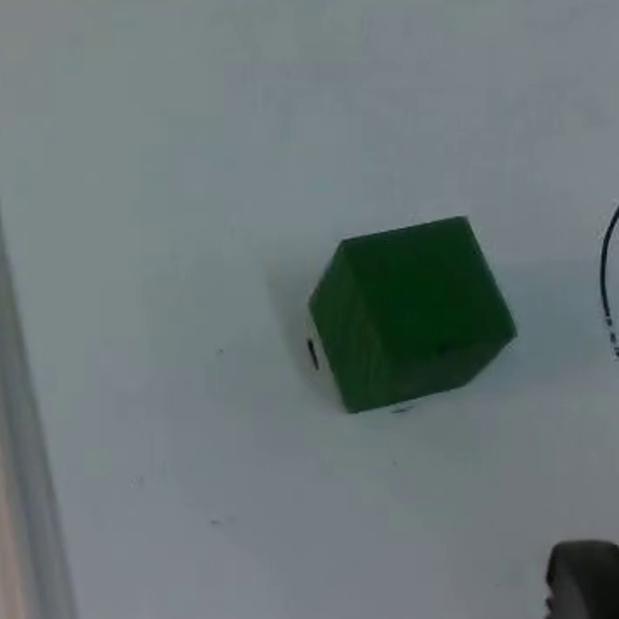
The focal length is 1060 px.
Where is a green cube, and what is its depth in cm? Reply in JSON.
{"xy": [407, 317], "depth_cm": 35.6}
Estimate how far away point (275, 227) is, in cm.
43.2
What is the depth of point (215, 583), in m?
0.359
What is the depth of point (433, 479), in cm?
39.1
